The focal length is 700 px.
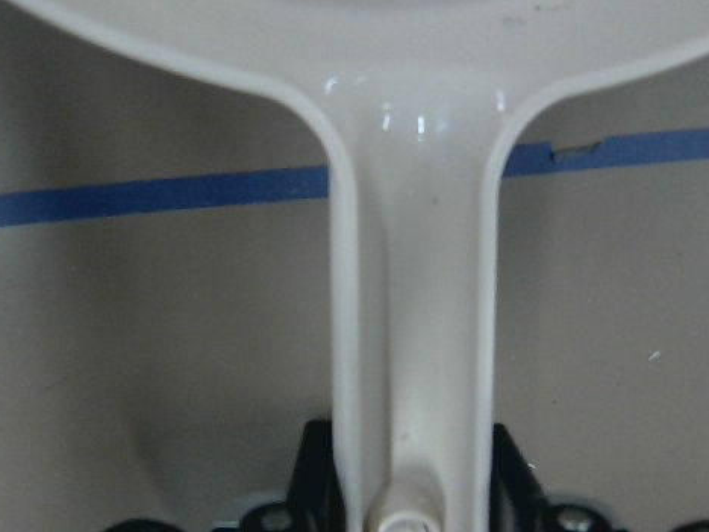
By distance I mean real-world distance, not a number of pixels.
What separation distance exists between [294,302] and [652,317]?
0.122 metres

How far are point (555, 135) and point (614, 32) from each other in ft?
0.219

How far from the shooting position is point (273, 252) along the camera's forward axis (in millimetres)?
214

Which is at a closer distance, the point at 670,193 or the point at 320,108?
the point at 320,108

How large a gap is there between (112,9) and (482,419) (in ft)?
0.350

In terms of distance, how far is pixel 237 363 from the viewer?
0.746 feet

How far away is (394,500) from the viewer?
137mm

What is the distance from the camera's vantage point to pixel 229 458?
24.0cm

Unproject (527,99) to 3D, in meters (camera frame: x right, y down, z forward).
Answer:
(0.035, -0.034, 0.142)

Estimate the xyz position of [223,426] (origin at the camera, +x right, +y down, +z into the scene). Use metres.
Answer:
(-0.044, 0.054, 0.235)

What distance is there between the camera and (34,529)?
0.241 m

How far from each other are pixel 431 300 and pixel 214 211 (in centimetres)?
9.5

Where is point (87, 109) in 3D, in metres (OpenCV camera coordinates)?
(-0.074, -0.043, 0.193)

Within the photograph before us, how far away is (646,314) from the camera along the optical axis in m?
0.238

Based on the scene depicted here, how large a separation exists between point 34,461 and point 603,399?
197 millimetres

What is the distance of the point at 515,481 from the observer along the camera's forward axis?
0.401ft

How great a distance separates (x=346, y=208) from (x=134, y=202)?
0.089 metres

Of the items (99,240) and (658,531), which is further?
(658,531)

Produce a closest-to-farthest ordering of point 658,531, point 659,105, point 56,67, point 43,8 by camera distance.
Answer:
1. point 43,8
2. point 56,67
3. point 659,105
4. point 658,531

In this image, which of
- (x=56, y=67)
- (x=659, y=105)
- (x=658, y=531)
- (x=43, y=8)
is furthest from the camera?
(x=658, y=531)

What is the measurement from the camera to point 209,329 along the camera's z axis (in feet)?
0.728

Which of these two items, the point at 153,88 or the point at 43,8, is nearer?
the point at 43,8

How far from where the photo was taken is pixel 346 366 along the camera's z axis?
14.0 centimetres
